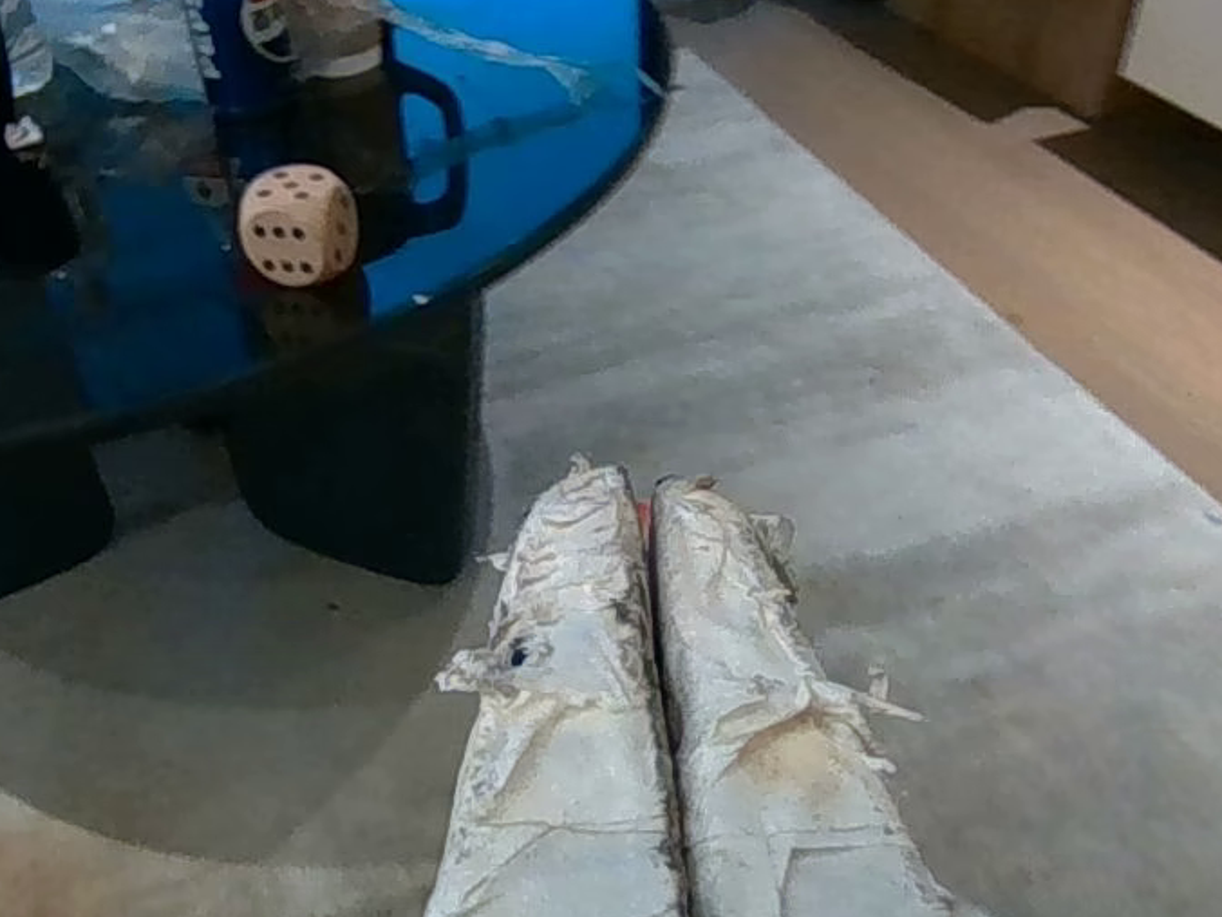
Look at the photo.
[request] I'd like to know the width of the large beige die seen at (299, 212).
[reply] roughly 6.4 centimetres
